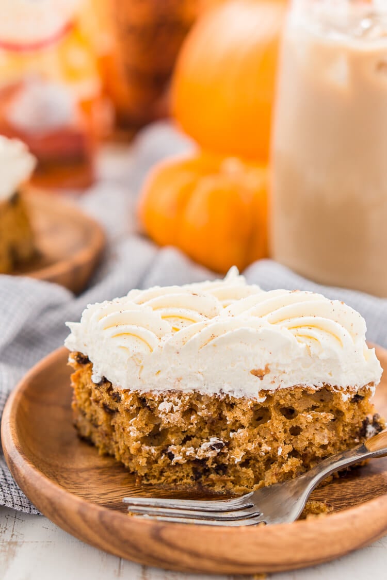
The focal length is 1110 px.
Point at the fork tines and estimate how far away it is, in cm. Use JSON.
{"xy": [196, 510], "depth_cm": 31.9}
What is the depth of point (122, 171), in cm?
66.5
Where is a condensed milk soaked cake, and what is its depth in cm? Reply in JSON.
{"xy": [221, 382], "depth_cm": 32.9}
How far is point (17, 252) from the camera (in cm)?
47.8
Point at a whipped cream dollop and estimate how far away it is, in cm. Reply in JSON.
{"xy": [225, 340], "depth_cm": 32.2}
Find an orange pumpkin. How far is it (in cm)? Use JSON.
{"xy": [208, 209], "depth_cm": 51.3}
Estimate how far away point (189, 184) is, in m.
0.530
